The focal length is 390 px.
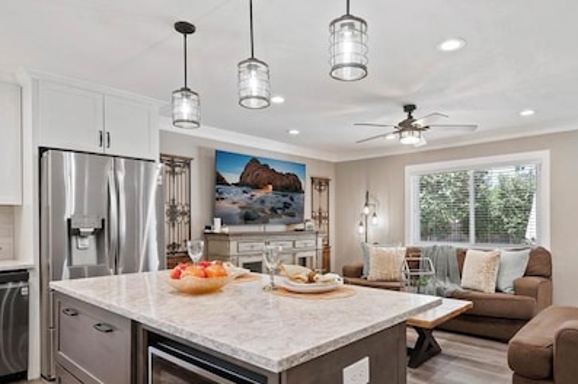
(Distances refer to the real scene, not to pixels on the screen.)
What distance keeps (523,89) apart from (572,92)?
54 cm

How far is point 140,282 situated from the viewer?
219 centimetres

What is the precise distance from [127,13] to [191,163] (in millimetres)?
2781

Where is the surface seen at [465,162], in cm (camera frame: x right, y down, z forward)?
(260, -42, 564)

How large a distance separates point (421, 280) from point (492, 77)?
6.66 ft

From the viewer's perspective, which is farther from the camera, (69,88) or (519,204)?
(519,204)

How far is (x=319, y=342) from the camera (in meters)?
1.04

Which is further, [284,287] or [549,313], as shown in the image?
[549,313]

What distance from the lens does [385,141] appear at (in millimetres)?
5928

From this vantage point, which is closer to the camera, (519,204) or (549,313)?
(549,313)

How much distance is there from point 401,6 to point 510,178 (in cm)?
388

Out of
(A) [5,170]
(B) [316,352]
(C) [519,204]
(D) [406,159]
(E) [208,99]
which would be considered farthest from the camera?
(D) [406,159]

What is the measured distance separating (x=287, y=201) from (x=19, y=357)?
12.5ft

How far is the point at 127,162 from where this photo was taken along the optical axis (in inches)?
147

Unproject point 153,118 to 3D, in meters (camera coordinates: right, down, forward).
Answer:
(-1.34, -0.71, 4.17)

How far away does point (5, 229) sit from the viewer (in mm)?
3780

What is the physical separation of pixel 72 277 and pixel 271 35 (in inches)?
99.0

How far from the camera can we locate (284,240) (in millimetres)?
5689

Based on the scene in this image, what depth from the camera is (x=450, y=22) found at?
251 centimetres

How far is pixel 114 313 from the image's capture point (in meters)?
1.64

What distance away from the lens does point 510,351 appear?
2.33 meters

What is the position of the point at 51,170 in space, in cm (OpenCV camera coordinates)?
(-187, -14, 333)

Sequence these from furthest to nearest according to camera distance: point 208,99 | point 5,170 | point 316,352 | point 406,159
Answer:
point 406,159 → point 208,99 → point 5,170 → point 316,352
